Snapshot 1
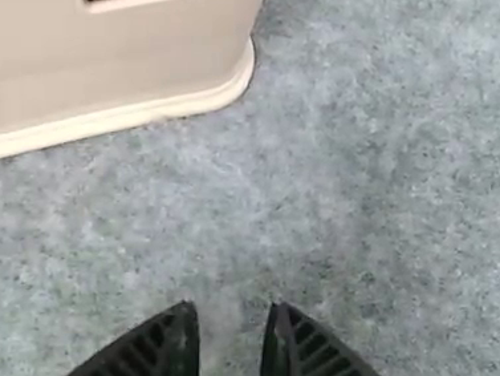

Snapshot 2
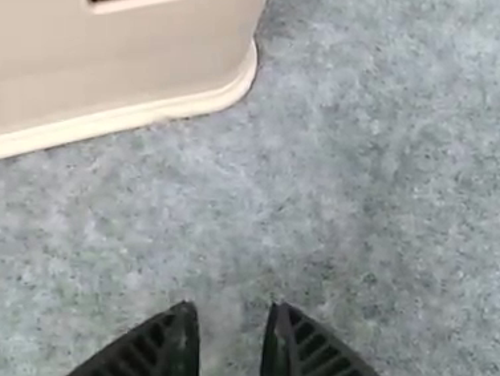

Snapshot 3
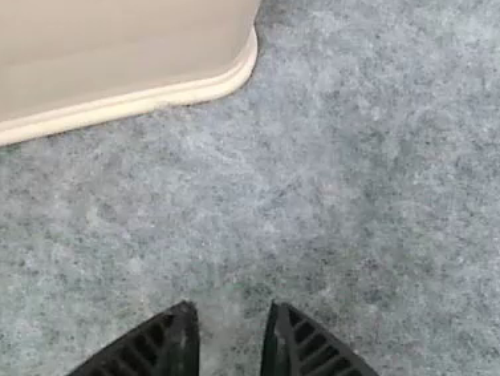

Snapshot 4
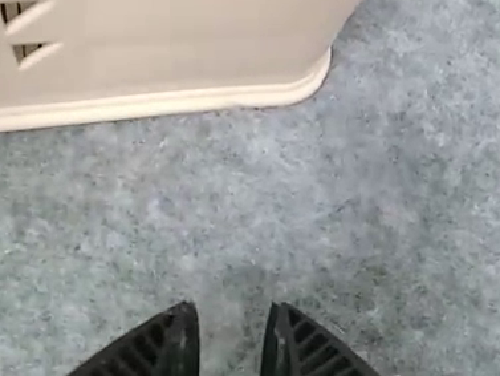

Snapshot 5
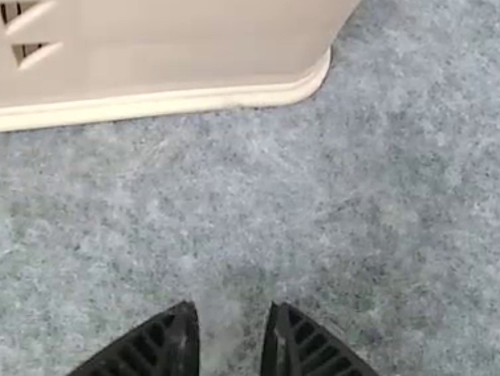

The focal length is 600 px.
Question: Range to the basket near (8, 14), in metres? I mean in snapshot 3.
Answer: 0.119

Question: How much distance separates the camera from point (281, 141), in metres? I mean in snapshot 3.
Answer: 0.175

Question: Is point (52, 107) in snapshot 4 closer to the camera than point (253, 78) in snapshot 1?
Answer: yes

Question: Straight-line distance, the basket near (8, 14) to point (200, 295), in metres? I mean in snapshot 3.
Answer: 0.081

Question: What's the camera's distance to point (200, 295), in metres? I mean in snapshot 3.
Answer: 0.157

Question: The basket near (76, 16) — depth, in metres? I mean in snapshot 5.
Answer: 0.121

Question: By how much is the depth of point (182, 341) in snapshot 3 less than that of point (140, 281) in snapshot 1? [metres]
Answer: 0.040

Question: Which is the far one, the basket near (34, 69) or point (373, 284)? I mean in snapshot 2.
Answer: point (373, 284)

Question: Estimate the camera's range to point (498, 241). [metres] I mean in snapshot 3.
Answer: 0.177

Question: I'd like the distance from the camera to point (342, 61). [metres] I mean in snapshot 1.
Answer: 0.188

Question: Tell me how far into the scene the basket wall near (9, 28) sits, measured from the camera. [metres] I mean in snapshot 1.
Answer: 0.118

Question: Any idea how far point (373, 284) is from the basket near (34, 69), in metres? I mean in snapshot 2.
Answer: 0.103

